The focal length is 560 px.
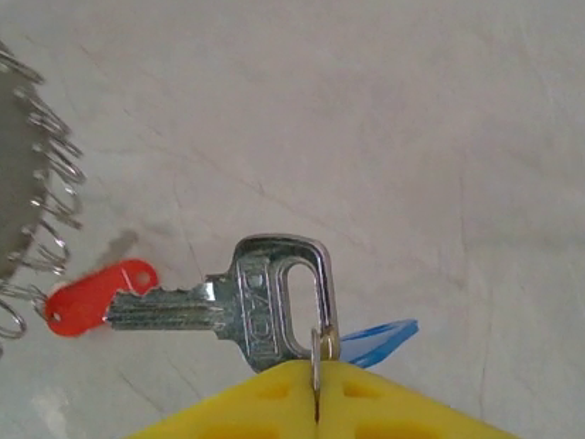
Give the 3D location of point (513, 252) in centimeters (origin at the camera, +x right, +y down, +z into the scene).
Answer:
(8.9, 1.3, 22.2)

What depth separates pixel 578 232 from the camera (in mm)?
219

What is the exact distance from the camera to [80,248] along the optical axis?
0.267m

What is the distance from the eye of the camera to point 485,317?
0.708 ft

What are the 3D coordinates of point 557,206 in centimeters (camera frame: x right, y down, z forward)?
(10.9, -0.6, 22.4)

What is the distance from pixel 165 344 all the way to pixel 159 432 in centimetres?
17.6

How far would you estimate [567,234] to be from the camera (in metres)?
0.219

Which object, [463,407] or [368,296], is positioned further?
[368,296]

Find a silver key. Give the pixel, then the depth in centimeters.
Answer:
(251, 309), 10.0 centimeters

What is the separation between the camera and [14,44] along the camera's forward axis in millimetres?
329

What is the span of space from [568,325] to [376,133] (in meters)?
0.113

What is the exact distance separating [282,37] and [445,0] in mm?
85

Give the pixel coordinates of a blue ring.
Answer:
(377, 337)

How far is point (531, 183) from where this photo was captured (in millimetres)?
230

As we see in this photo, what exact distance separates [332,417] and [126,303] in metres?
0.055

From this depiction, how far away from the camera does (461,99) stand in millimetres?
251

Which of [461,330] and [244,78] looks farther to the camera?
[244,78]

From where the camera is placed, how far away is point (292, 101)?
0.271 meters

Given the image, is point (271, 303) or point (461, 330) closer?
point (271, 303)
